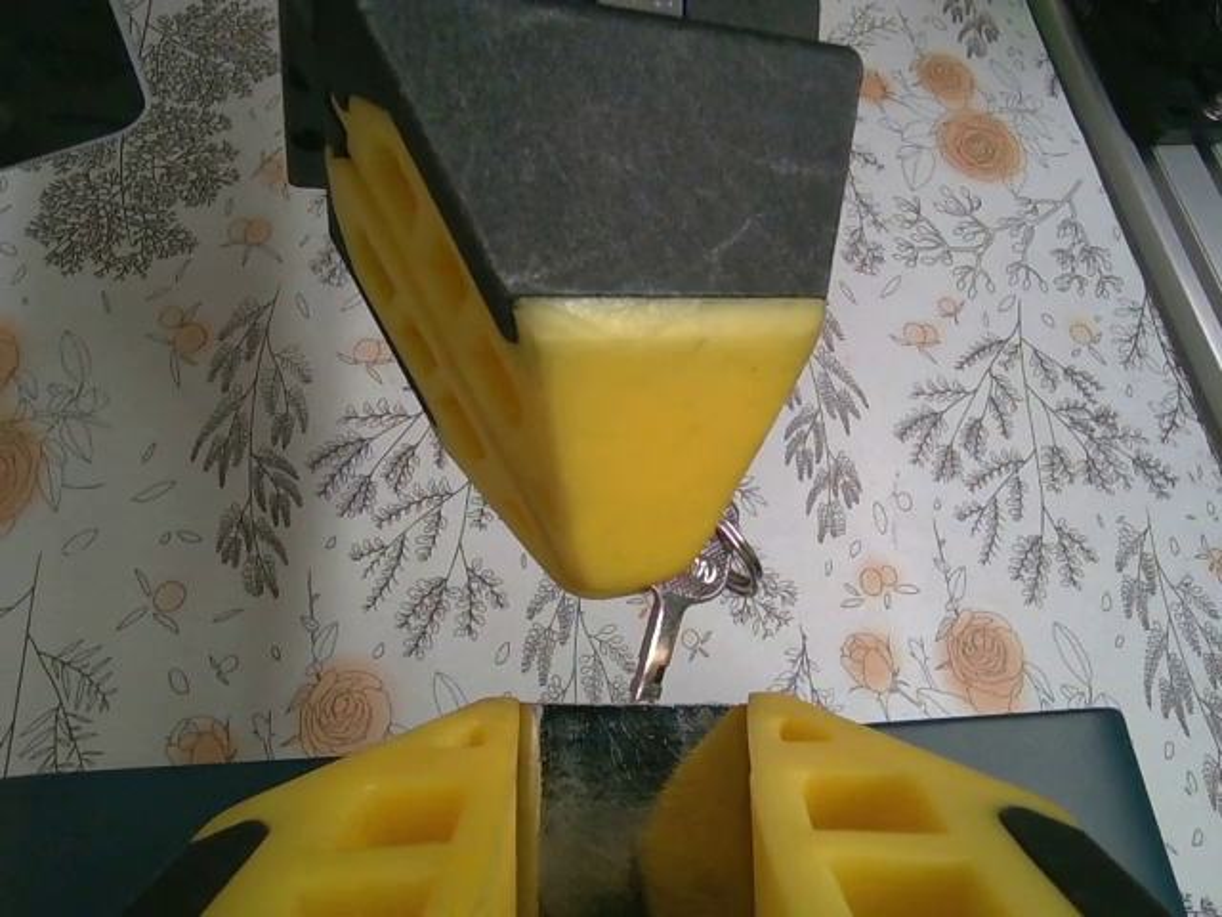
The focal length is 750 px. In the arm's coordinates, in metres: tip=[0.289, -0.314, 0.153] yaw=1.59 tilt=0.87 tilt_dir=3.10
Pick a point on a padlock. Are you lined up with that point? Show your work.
Padlock: at (602, 803)
Where the gripper would land if lowered straight down: (631, 732)
Gap right in the picture ≈ -0.004 m
Gap up in the picture ≈ -0.008 m
Picture right, in the arm's axes = (cos(yaw), sin(yaw)) = (cos(1.59), sin(1.59)) = (-0.019, 1.000)
Picture up, in the arm's axes = (-sin(yaw), cos(yaw)) = (-1.000, -0.019)
Move = gap right * picture right + gap up * picture up = -0.004 * (-0.019, 1.000) + (-0.008) * (-1.000, -0.019) = (0.008, -0.004) m
New position = tip + move = (0.289, -0.314) + (0.008, -0.004) = (0.297, -0.318) m
Length of the move = sqrt(0.008^2 + (-0.004)^2) = 0.009 m
Lined up (within 0.02 m)? 0.009 < 0.02, so yes
